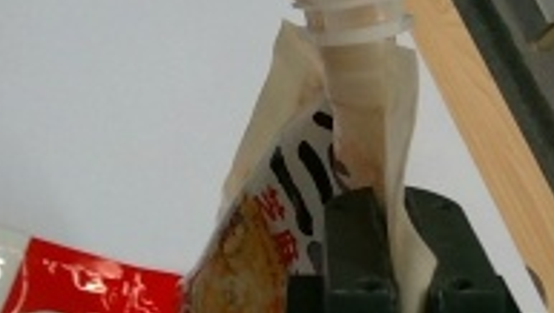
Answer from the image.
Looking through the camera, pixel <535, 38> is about 153.6 cm away.
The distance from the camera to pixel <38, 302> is 31.6 cm.
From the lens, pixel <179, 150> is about 38.4 cm away.
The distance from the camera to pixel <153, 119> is 38.8 cm.
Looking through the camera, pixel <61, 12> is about 39.9 cm away.
